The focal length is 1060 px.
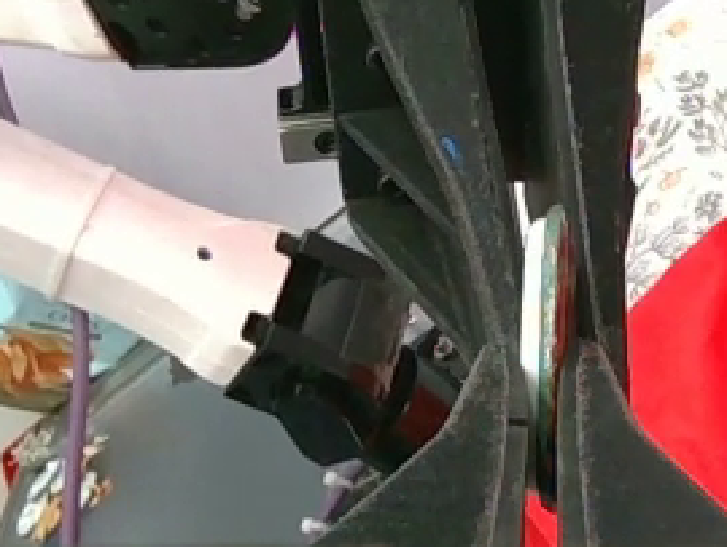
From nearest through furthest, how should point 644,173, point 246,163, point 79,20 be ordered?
point 79,20, point 644,173, point 246,163

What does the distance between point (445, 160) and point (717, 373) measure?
0.32 meters

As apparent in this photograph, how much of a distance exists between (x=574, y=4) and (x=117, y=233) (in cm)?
33.2

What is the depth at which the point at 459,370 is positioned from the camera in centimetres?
58.5

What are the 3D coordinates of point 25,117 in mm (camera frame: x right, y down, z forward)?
(-241, -114, 817)

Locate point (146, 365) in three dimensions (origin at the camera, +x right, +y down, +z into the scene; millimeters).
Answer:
(-182, 78, 963)

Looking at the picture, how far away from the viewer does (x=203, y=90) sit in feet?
2.61

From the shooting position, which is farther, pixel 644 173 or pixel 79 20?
pixel 644 173

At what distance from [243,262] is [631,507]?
41.2cm

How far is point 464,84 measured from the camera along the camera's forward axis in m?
0.17

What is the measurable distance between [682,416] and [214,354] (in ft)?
0.69

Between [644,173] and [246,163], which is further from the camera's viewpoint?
[246,163]

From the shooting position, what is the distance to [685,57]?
0.62m

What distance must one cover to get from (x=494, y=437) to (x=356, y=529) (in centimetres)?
2.5

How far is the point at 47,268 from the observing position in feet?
1.57

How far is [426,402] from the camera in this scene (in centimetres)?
53.3

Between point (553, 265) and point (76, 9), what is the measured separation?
0.23 metres

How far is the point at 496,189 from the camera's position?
170 mm

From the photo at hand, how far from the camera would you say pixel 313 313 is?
49.7 centimetres

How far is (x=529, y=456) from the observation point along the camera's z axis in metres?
0.10

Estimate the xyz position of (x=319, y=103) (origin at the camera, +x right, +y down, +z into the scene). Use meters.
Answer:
(-0.009, -0.036, 0.229)

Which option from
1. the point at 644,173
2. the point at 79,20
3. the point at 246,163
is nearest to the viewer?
the point at 79,20
